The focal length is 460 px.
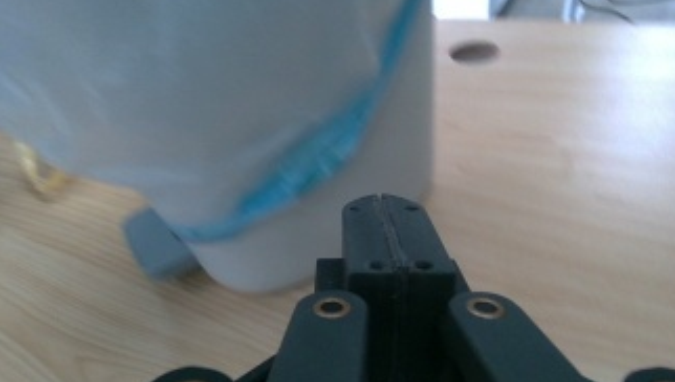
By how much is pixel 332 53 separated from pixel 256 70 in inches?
1.24

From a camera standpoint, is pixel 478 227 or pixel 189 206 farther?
pixel 478 227

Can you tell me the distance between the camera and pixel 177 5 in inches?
5.91

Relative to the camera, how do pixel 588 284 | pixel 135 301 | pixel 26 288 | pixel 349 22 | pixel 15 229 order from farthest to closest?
pixel 15 229 > pixel 26 288 > pixel 135 301 > pixel 588 284 > pixel 349 22

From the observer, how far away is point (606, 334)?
0.219 meters

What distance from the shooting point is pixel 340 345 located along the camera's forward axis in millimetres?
63

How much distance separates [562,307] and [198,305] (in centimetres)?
21.0

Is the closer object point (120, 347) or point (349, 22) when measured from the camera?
point (349, 22)

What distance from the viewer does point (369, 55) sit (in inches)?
7.77

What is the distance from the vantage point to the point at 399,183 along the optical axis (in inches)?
11.05

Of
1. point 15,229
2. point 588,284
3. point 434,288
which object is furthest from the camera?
point 15,229

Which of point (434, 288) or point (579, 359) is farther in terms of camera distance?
point (579, 359)

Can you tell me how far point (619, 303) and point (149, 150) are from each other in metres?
0.241

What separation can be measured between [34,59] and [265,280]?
6.21 inches

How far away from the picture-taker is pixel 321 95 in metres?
0.196

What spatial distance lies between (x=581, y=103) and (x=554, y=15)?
1757mm

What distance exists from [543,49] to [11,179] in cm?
53.3

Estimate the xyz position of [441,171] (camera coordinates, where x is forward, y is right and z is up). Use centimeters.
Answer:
(33.5, 7.6, 1.4)

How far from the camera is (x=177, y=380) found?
0.058 metres

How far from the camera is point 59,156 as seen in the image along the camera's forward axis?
0.688ft

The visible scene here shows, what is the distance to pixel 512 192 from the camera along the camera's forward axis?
0.305 m

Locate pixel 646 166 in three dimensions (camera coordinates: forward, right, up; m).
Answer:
(0.301, 0.206, 0.016)

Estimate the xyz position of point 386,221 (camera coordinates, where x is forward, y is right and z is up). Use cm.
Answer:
(10.5, 1.1, -0.7)
